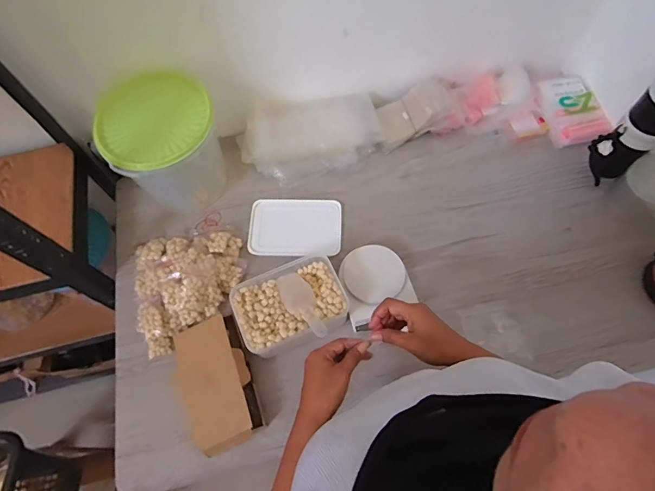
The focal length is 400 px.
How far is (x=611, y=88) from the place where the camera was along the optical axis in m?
0.884

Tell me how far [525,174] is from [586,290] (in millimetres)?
273

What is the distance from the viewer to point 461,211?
2.831 ft

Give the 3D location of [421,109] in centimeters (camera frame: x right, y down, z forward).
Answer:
(20.7, -30.0, 88.9)

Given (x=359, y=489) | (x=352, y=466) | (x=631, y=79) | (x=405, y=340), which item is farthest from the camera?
(x=631, y=79)

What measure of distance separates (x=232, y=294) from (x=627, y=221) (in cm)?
79.9

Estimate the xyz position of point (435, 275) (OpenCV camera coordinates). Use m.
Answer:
(0.212, 0.058, 0.792)

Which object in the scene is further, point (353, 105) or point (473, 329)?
point (353, 105)

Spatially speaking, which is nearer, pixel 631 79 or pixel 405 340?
pixel 405 340

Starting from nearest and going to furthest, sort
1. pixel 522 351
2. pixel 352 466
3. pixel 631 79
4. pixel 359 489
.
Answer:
pixel 359 489
pixel 352 466
pixel 522 351
pixel 631 79

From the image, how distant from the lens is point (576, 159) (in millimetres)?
872

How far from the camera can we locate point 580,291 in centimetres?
77.6

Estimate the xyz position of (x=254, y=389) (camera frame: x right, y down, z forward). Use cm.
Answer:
(-12.7, 25.1, 70.2)

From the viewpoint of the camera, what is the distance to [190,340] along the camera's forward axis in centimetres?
73.2

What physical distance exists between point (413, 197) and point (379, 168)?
0.097 m

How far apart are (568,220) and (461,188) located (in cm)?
22.5

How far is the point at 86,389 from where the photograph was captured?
5.296 ft

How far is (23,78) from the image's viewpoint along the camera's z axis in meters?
0.689

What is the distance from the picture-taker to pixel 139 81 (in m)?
0.775

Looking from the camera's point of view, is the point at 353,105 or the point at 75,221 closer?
the point at 75,221

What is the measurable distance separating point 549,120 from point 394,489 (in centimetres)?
90.4

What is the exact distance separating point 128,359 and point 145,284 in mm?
141

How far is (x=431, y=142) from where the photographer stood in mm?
895
